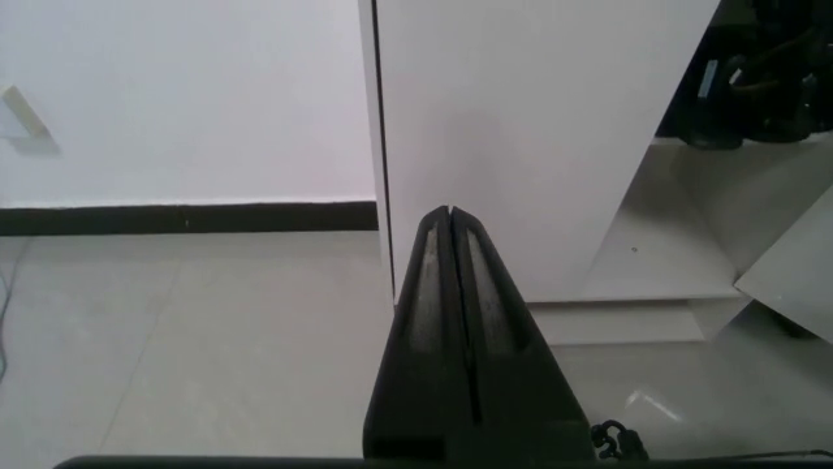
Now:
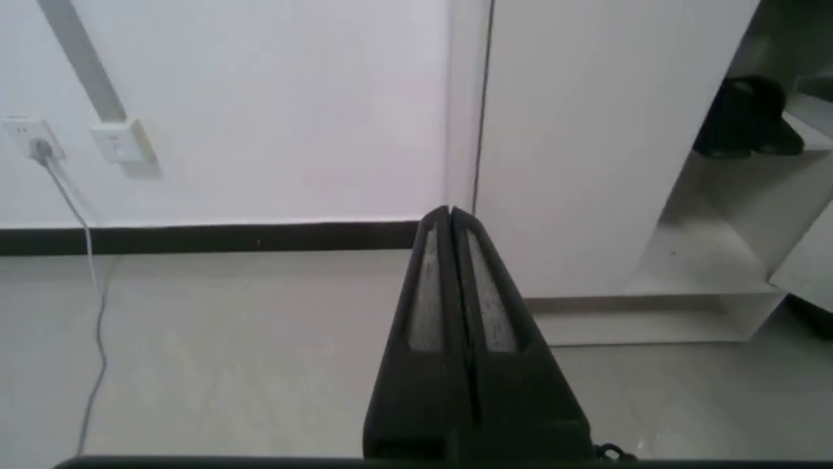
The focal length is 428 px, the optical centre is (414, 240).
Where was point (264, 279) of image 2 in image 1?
[189, 266]
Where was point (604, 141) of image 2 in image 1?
[534, 133]
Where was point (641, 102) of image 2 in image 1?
[577, 85]
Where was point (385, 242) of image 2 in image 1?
[325, 225]
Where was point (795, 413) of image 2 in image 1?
[753, 425]
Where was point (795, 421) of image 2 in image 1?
[752, 434]
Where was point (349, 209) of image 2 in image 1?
[280, 189]
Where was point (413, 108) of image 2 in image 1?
[338, 76]
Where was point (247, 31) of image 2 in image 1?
out of view
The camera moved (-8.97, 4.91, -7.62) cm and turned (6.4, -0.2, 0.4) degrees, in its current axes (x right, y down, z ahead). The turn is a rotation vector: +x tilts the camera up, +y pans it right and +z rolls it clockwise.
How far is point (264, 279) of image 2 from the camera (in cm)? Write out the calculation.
Match in image 1: (189, 266)
Lens distortion: small
Without the rotation = (189, 266) rotated by (-6.4, 0.2, -0.4) degrees = (188, 316)
Shift in x = 188 − 264 = -76 px
Pixels from centre = 188 − 414 = -226 px
Depth = (focal length × move right − pixels from centre × move ahead) / shift = (428 × (-8.97) − (-226) × (-7.62)) / (-76) = (-3839.16 − 1722.12) / (-76) = -5561.28 / (-76) = 73.2 cm
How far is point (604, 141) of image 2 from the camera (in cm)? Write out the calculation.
Match in image 1: (534, 133)
Lens distortion: small
Without the rotation = (534, 133) rotated by (-6.4, 0.2, -0.4) degrees = (532, 182)
Shift in x = 532 − 604 = -72 px
Pixels from centre = 532 − 414 = 118 px
Depth = (focal length × move right − pixels from centre × move ahead) / shift = (428 × (-8.97) − 118 × (-7.62)) / (-72) = (-3839.16 − (-899.16)) / (-72) = -2940 / (-72) = 40.8 cm
